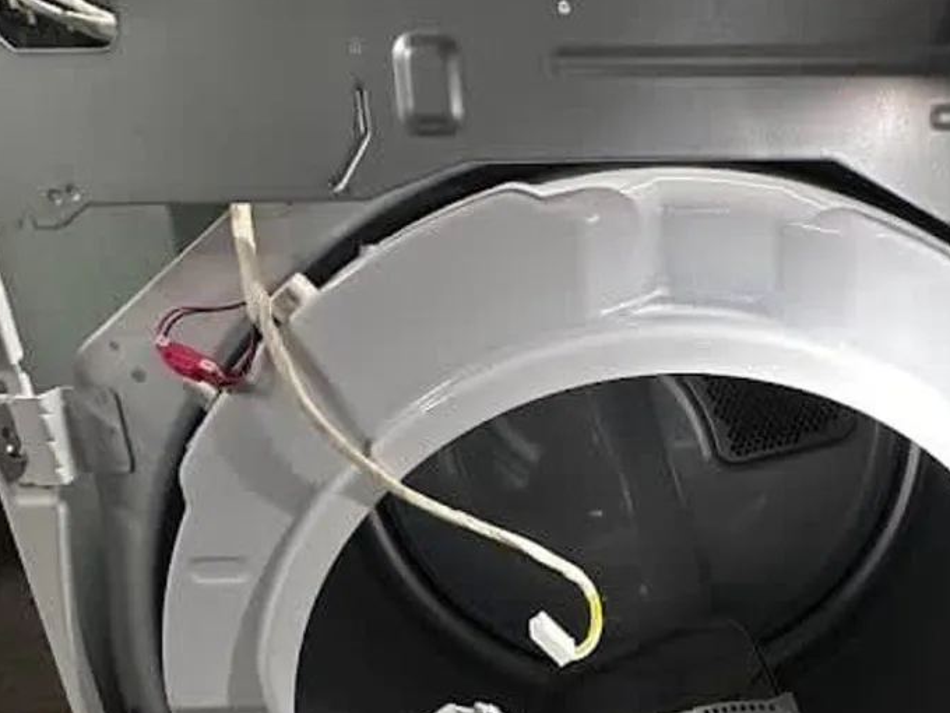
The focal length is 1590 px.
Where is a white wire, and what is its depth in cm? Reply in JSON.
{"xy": [391, 481], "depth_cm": 84.6}
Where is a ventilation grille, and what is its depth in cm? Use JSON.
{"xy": [766, 418], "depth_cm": 117.1}
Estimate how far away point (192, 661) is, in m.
0.90
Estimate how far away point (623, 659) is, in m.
1.20
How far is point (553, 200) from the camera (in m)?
0.82
